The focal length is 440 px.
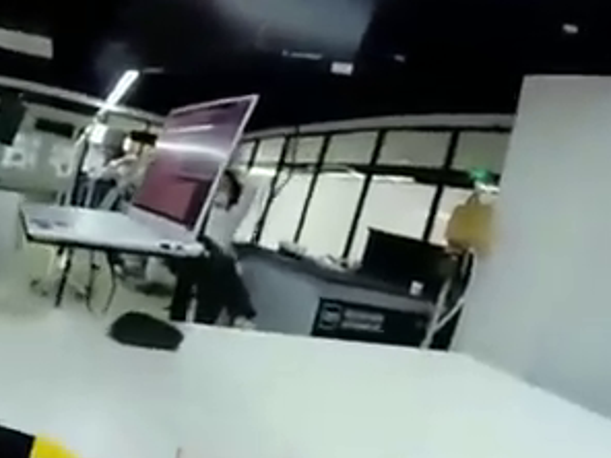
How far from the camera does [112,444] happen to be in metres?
0.287

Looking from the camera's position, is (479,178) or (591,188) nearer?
(591,188)

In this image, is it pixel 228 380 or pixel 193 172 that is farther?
pixel 193 172

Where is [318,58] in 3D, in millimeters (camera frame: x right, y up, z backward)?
(15, 247, -598)

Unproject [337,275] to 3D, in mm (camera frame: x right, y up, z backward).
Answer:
(187, -271, -2543)

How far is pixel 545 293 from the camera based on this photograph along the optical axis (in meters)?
2.438

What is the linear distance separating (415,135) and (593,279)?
2540 millimetres

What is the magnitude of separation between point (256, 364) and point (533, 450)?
40.7cm

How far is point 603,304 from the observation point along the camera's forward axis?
2151 mm

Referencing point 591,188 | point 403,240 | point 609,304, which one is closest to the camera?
point 609,304

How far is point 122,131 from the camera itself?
531.8 centimetres

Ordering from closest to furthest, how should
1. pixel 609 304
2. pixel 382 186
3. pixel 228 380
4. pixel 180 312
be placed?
1. pixel 228 380
2. pixel 180 312
3. pixel 609 304
4. pixel 382 186

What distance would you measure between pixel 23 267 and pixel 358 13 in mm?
3924

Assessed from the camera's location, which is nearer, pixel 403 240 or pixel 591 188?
pixel 591 188

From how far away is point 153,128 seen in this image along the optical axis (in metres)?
5.336

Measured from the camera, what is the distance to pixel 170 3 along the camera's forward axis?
0.747m

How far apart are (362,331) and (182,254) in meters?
2.009

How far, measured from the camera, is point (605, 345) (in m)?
1.056

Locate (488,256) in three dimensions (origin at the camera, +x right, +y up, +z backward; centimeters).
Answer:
(123.3, -15.8, -279.0)

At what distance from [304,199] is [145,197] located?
14.871ft

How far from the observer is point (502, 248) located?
273.0cm

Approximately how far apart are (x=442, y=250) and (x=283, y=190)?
312.4 centimetres

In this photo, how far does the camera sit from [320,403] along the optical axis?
1.634 feet
